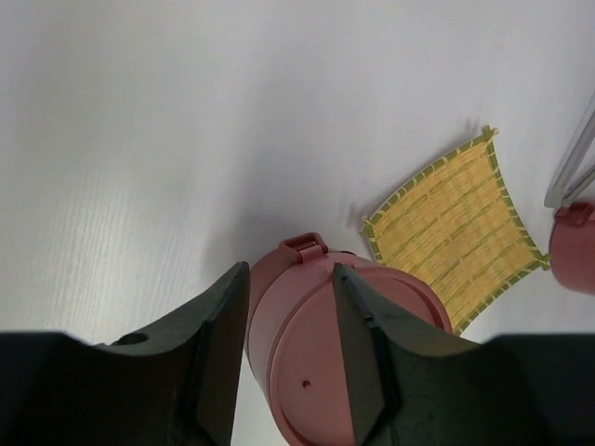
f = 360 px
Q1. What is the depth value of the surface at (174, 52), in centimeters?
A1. 34.3 centimetres

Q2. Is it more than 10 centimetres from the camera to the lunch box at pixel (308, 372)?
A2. yes

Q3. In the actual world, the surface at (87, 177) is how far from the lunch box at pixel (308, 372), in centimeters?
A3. 26.0 centimetres

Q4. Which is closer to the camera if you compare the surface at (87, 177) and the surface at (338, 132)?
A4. the surface at (87, 177)

